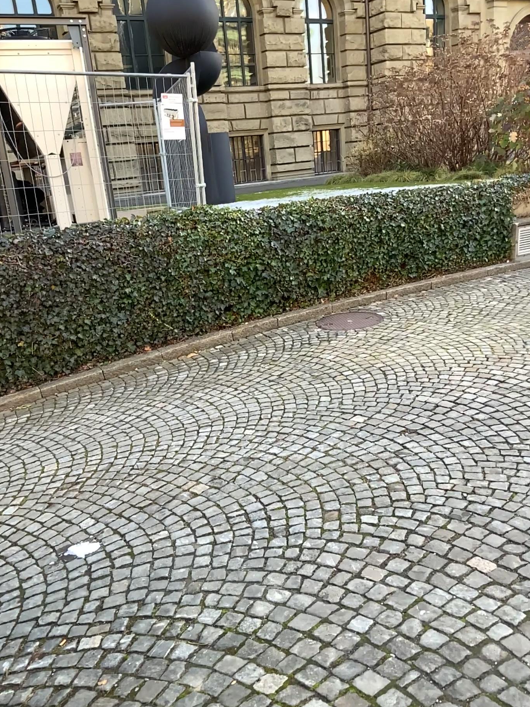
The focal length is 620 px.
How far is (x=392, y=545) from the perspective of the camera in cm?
283

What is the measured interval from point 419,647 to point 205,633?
2.64 feet

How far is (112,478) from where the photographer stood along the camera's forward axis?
4.08 metres

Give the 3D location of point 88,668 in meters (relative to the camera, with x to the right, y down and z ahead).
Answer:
(-0.66, 1.18, 2.33)

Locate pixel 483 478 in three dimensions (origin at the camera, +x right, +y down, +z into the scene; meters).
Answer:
(1.19, 0.68, 3.37)

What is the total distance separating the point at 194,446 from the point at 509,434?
6.90 ft

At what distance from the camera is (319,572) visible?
2.71 meters

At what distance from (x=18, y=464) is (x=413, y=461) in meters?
2.82

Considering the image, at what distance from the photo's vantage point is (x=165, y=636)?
7.99 feet

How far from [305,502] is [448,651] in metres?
1.32

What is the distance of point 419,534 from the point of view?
2.90 meters

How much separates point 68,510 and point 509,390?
3.16m

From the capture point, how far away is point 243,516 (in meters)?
3.33

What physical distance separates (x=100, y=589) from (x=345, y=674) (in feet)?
4.21

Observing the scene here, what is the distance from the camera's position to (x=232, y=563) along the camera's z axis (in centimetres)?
289

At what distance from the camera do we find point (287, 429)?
4451mm

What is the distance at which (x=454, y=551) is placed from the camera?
2726 mm

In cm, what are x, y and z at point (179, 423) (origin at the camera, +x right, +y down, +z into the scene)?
(-67, 55, 487)
